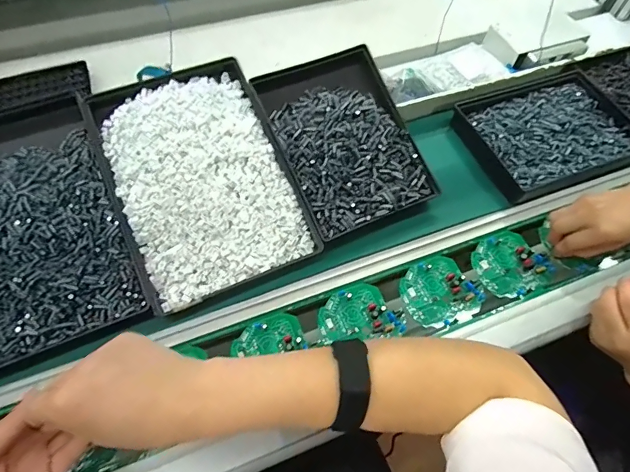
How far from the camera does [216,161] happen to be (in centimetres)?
47.4

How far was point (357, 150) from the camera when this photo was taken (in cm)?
49.8

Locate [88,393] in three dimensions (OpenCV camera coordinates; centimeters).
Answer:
(-14.6, 10.2, 25.8)

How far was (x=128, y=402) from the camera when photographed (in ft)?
0.875

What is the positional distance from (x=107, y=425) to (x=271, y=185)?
11.61 inches

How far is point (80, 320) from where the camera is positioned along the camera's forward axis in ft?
1.344

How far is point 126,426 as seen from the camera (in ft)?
0.888

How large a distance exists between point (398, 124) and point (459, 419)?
362 mm

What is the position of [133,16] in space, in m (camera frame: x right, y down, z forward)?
(-0.410, -0.499, 0.905)

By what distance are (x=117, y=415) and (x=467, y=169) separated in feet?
1.674

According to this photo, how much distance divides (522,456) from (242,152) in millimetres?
398

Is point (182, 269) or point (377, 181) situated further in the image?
point (377, 181)

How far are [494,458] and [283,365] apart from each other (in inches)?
5.98

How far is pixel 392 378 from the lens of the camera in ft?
0.946

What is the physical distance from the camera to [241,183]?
476mm

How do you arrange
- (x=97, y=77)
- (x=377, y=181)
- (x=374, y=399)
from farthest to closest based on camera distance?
1. (x=97, y=77)
2. (x=377, y=181)
3. (x=374, y=399)

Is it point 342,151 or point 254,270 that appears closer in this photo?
point 254,270

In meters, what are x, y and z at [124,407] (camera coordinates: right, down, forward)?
(-0.127, 0.115, 0.267)

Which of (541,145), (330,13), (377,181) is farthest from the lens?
(330,13)

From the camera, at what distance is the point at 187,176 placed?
456mm

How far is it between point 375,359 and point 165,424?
15.4 cm

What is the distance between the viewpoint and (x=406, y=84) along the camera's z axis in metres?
0.724

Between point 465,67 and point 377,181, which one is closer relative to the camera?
point 377,181
